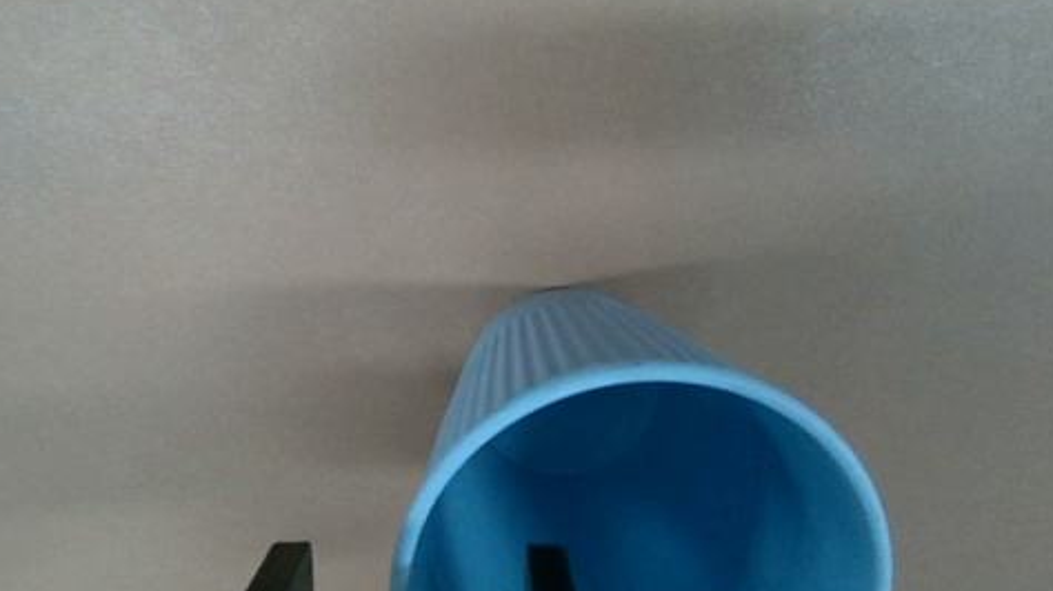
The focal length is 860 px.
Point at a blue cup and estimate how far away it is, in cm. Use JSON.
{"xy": [716, 518], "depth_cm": 19.5}
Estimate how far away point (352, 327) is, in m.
0.230
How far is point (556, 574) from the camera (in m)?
0.147
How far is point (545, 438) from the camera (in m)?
0.239
